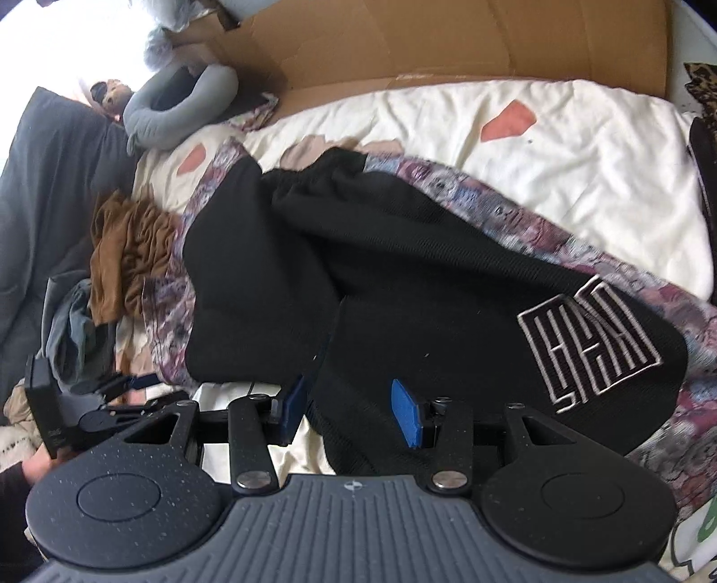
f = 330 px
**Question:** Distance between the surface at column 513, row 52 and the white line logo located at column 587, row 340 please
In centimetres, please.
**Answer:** 39.3 centimetres

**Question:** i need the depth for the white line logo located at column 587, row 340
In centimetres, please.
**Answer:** 17.4 centimetres

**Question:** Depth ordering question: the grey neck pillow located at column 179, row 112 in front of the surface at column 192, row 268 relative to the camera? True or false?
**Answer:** false

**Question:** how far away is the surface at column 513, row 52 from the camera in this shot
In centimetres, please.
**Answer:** 31.4 centimetres

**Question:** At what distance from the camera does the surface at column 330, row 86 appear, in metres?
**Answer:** 0.566 metres

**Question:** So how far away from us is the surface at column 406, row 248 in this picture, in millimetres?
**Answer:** 239 millimetres

